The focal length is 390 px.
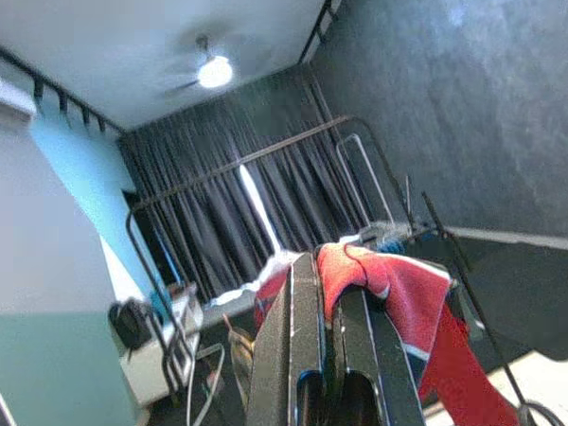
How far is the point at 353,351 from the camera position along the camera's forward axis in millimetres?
78

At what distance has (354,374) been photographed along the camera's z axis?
0.247 feet

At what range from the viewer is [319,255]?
3.65 inches

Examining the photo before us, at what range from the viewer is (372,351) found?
8.2cm

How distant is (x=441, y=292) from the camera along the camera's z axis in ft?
0.269

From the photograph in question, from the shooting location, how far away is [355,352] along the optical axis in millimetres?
78

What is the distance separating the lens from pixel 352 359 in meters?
0.077
